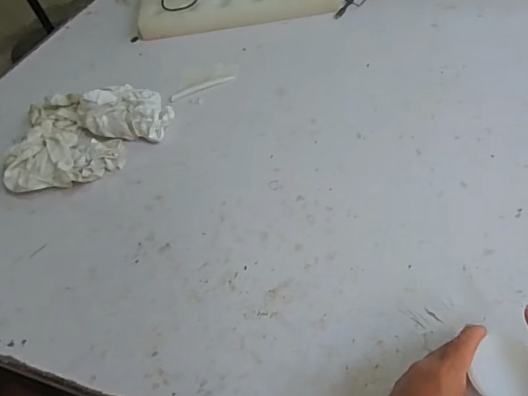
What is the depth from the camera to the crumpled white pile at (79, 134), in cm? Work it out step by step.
Edge pixels: (10, 148), (168, 126)
Actual size parallel to the image plane ≈ 23.1 cm
Apparent size = sqrt((168 - 10)^2 + (148 - 126)^2) = 160 px
Focal length ≈ 440 px
Distance from the camera = focal length * actual size / apparent size = 440 * 23.1 / 160 = 63.5 cm
